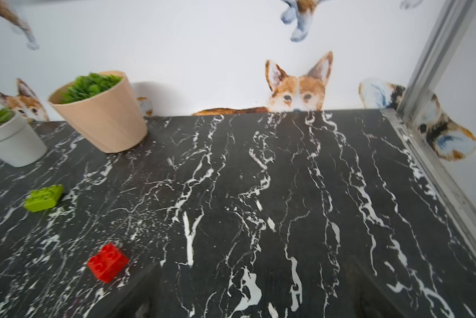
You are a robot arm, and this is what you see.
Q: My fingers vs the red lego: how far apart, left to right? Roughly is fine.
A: 19 centimetres to the left.
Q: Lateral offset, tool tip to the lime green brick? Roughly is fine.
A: 37 centimetres to the left.
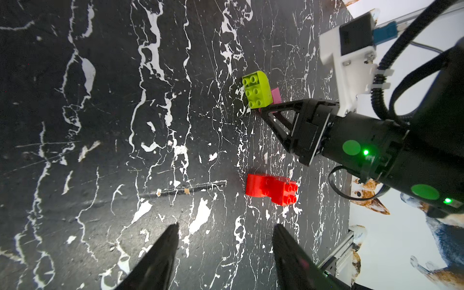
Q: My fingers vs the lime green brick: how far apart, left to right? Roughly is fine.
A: 4 centimetres to the right.
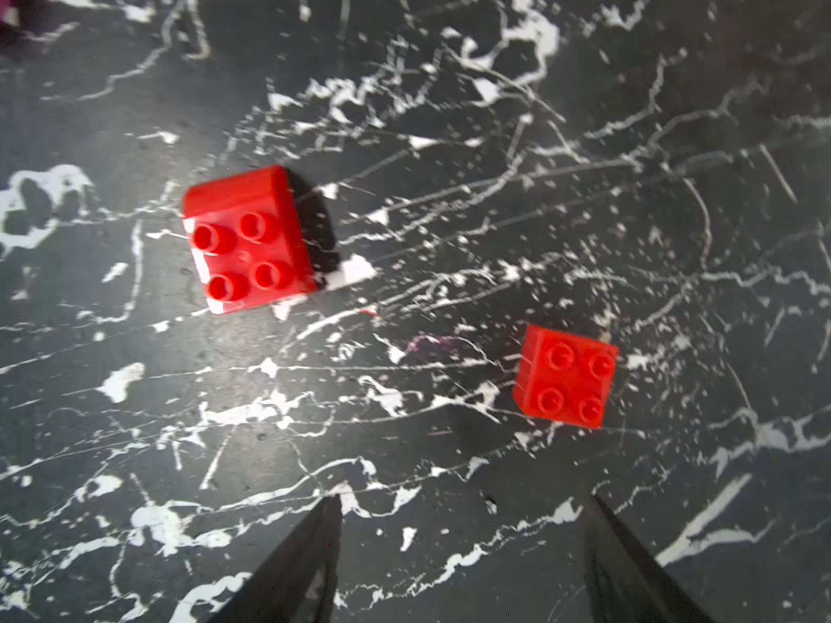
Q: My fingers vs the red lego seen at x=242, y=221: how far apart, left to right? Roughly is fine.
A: 8 centimetres to the left.
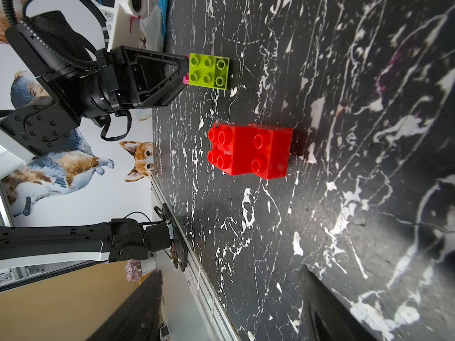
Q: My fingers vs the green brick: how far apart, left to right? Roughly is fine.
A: 3 centimetres to the left.
